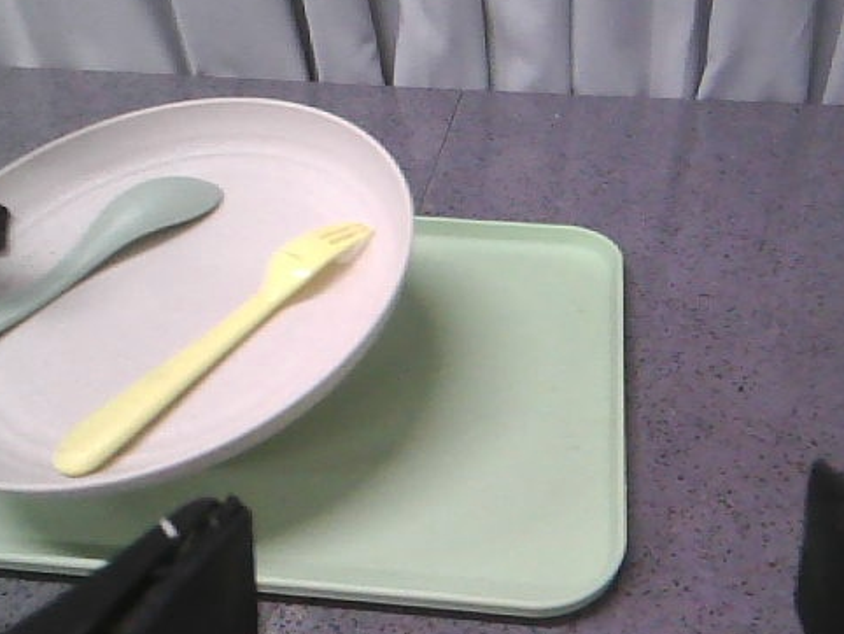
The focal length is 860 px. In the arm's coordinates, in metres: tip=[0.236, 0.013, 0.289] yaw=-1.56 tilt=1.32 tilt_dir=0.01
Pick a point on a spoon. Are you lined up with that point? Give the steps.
Spoon: at (165, 202)
Spot straight below the gripper: below the image
Gap right in the image ≈ -0.178 m
Gap up in the image ≈ 0.314 m
Image right, in the arm's axes = (cos(yaw), sin(yaw)) = (cos(-1.56), sin(-1.56)) = (0.011, -1.000)
Image up, in the arm's axes = (-sin(yaw), cos(yaw)) = (1.000, 0.011)
Move = gap right * image right + gap up * image up = -0.178 * (0.011, -1.000) + 0.314 * (1.000, 0.011) = (0.312, 0.181) m
New position = tip + move = (0.236, 0.013) + (0.312, 0.181) = (0.548, 0.194) m
Distance to move = sqrt(0.312^2 + 0.181^2) = 0.361 m
Lined up (within 0.02 m)? 0.361 >= 0.02, so no
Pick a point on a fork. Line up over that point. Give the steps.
Fork: at (91, 443)
Spot straight below the gripper: below the image
Gap right in the image ≈ -0.171 m
Gap up in the image ≈ 0.177 m
Image right, in the arm's axes = (cos(yaw), sin(yaw)) = (cos(-1.56), sin(-1.56)) = (0.011, -1.000)
Image up, in the arm's axes = (-sin(yaw), cos(yaw)) = (1.000, 0.011)
Move = gap right * image right + gap up * image up = -0.171 * (0.011, -1.000) + 0.177 * (1.000, 0.011) = (0.175, 0.173) m
New position = tip + move = (0.236, 0.013) + (0.175, 0.173) = (0.411, 0.186) m
Distance to move = sqrt(0.175^2 + 0.173^2) = 0.246 m
Lined up to begin with (within 0.02 m)? 0.246 >= 0.02, so no
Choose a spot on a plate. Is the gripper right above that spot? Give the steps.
Plate: at (293, 167)
Spot straight below the gripper: below the image
Gap right in the image ≈ -0.114 m
Gap up in the image ≈ 0.330 m
Image right, in the arm's axes = (cos(yaw), sin(yaw)) = (cos(-1.56), sin(-1.56)) = (0.011, -1.000)
Image up, in the arm's axes = (-sin(yaw), cos(yaw)) = (1.000, 0.011)
Move = gap right * image right + gap up * image up = -0.114 * (0.011, -1.000) + 0.330 * (1.000, 0.011) = (0.329, 0.118) m
New position = tip + move = (0.236, 0.013) + (0.329, 0.118) = (0.565, 0.131) m
Distance to move = sqrt(0.329^2 + 0.118^2) = 0.350 m
Lined up (within 0.02 m)? 0.350 >= 0.02, so no
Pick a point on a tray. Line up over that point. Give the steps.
Tray: at (452, 479)
Spot straight below the gripper: below the image
Gap right in the image ≈ -0.031 m
Gap up in the image ≈ 0.183 m
Image right, in the arm's axes = (cos(yaw), sin(yaw)) = (cos(-1.56), sin(-1.56)) = (0.011, -1.000)
Image up, in the arm's axes = (-sin(yaw), cos(yaw)) = (1.000, 0.011)
Move = gap right * image right + gap up * image up = -0.031 * (0.011, -1.000) + 0.183 * (1.000, 0.011) = (0.183, 0.033) m
New position = tip + move = (0.236, 0.013) + (0.183, 0.033) = (0.419, 0.046) m
Distance to move = sqrt(0.183^2 + 0.033^2) = 0.186 m
Lined up to begin with (within 0.02 m)? 0.186 >= 0.02, so no
